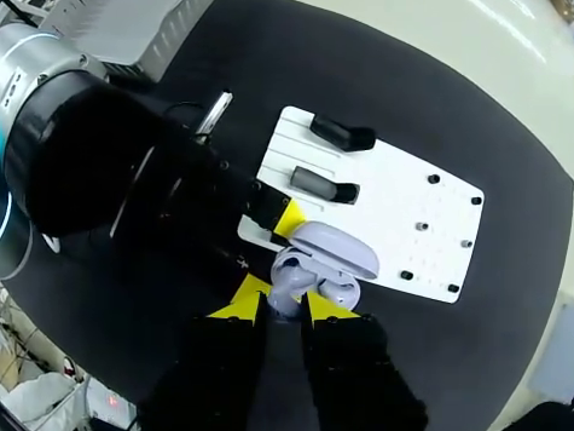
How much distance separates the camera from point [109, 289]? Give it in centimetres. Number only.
26.2
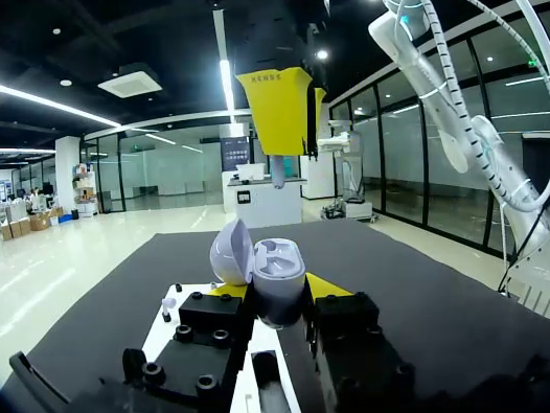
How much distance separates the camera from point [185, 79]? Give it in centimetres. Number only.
313.0
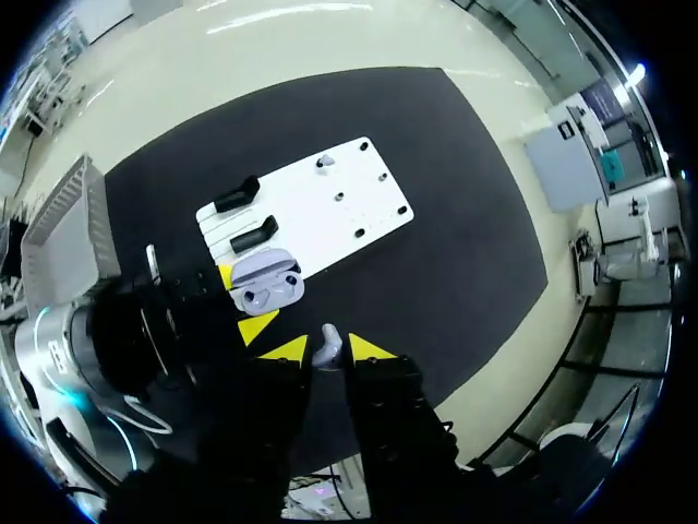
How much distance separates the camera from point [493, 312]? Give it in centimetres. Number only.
37.0
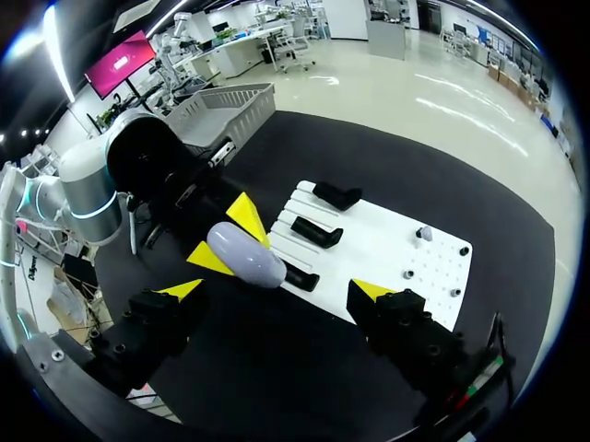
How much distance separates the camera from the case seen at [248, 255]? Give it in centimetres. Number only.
10.3
